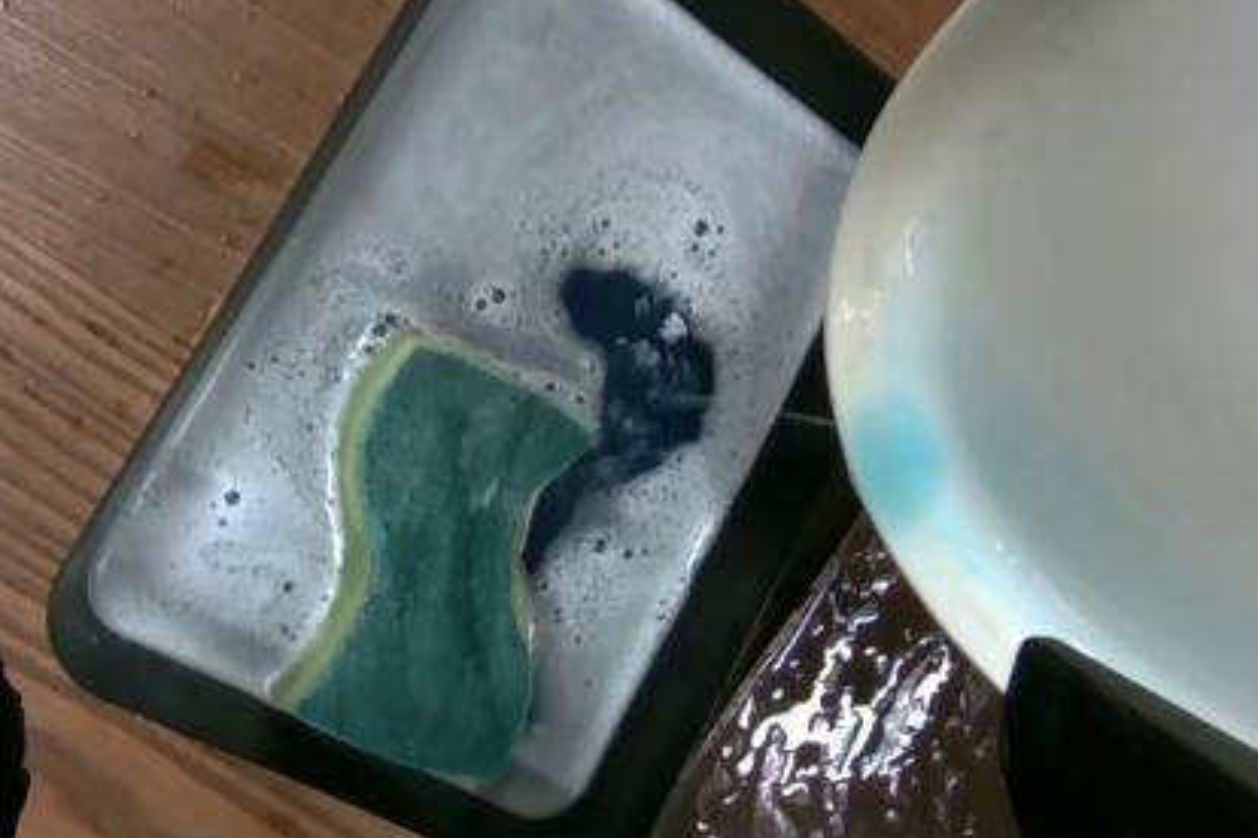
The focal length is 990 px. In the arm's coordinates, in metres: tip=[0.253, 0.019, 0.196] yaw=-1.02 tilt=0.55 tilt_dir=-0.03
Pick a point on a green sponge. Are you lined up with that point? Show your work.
Green sponge: pixel (436, 557)
Going straight down, the gripper lands at: (285, 454)
Offset right in the image ~ 0.041 m
Offset up in the image ~ -0.030 m
Image right, in the arm's axes = (cos(yaw), sin(yaw)) = (cos(-1.02), sin(-1.02)) = (0.523, -0.852)
Image up, in the arm's axes = (-sin(yaw), cos(yaw)) = (0.852, 0.523)
Move = offset right * image right + offset up * image up = 0.041 * (0.523, -0.852) + (-0.030) * (0.852, 0.523) = (-0.004, -0.051) m
Target = tip + move = (0.253, 0.019) + (-0.004, -0.051) = (0.249, -0.032) m
Distance to move = sqrt((-0.004)**2 + (-0.051)**2) = 0.051 m
Lined up (within 0.02 m)? 0.051 >= 0.02, so no
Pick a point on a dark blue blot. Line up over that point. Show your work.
Dark blue blot: pixel (633, 374)
Going straight down, the gripper lands at: (285, 454)
Offset right in the image ~ 0.112 m
Offset up in the image ~ 0.023 m
Image right, in the arm's axes = (cos(yaw), sin(yaw)) = (cos(-1.02), sin(-1.02)) = (0.523, -0.852)
Image up, in the arm's axes = (-sin(yaw), cos(yaw)) = (0.852, 0.523)
Move = offset right * image right + offset up * image up = 0.112 * (0.523, -0.852) + 0.023 * (0.852, 0.523) = (0.078, -0.083) m
Target = tip + move = (0.253, 0.019) + (0.078, -0.083) = (0.331, -0.064) m
Distance to move = sqrt(0.078**2 + (-0.083)**2) = 0.114 m
Lined up already (within 0.02 m)? 0.114 >= 0.02, so no
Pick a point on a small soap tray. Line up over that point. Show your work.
Small soap tray: pixel (192, 450)
Going straight down, the gripper lands at: (285, 454)
Offset right in the image ~ -0.027 m
Offset up in the image ~ 0.001 m
Image right, in the arm's axes = (cos(yaw), sin(yaw)) = (cos(-1.02), sin(-1.02)) = (0.523, -0.852)
Image up, in the arm's axes = (-sin(yaw), cos(yaw)) = (0.852, 0.523)
Move = offset right * image right + offset up * image up = -0.027 * (0.523, -0.852) + 0.001 * (0.852, 0.523) = (-0.013, 0.024) m
Target = tip + move = (0.253, 0.019) + (-0.013, 0.024) = (0.240, 0.043) m
Distance to move = sqrt((-0.013)**2 + 0.024**2) = 0.027 m
Lined up already (within 0.02 m)? 0.027 >= 0.02, so no
